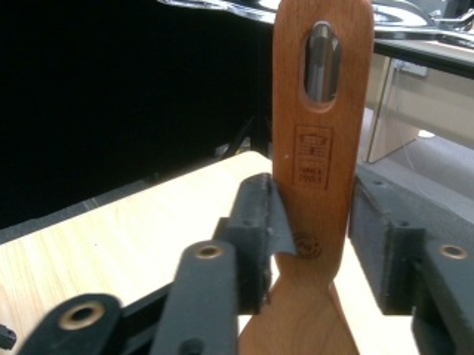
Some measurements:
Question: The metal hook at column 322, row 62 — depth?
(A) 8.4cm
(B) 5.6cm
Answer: A

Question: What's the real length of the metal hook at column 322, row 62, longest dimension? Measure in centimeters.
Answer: 2.1cm

